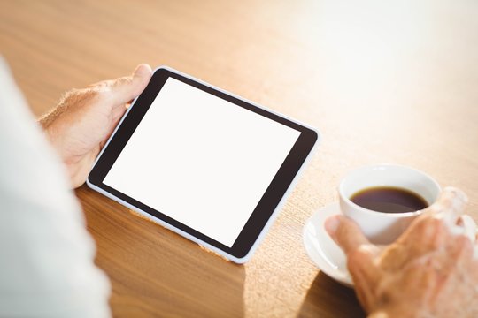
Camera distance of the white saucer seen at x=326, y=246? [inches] Around 34.0 inches.
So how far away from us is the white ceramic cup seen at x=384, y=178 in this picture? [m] Looks like 0.847 meters.
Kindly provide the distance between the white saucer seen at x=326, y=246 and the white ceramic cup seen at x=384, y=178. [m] approx 0.080 meters
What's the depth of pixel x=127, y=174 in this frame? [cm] Estimated at 92.5 centimeters.
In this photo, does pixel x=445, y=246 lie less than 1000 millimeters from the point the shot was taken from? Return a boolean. true
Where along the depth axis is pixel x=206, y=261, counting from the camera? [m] 0.891 meters, roughly.
